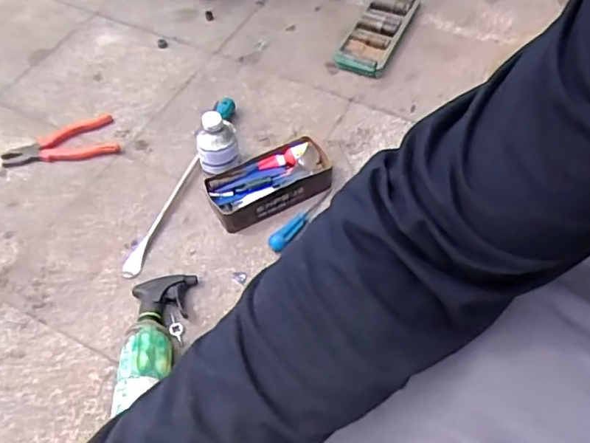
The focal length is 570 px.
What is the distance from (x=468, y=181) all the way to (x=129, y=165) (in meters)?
0.74

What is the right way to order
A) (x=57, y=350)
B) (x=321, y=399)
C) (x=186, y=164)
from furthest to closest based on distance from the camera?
(x=186, y=164), (x=57, y=350), (x=321, y=399)

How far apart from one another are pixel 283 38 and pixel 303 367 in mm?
924

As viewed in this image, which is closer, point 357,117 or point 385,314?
point 385,314

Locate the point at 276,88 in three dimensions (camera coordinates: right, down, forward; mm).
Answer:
(-34, -247, 1048)

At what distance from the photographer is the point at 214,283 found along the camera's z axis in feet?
2.65

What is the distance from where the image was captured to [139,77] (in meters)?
1.04

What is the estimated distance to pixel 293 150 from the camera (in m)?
0.90

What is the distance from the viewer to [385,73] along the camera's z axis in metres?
1.08

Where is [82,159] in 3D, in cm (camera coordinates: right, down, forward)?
(-35.1, -10.2, 93.6)

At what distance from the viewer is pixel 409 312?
1.074 feet

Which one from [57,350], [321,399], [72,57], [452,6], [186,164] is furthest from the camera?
[452,6]

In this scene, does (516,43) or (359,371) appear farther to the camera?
(516,43)

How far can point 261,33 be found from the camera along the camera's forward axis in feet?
3.69

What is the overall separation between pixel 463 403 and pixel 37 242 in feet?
2.27

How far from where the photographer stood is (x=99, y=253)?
0.84 metres

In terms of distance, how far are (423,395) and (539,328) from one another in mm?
86

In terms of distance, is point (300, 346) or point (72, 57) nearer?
point (300, 346)

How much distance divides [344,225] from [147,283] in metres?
0.53

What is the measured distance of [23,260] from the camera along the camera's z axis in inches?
32.44

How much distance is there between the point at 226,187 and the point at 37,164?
0.33 m

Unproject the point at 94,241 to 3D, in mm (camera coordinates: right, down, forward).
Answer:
(-301, 30, 851)

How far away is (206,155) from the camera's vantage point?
873 millimetres
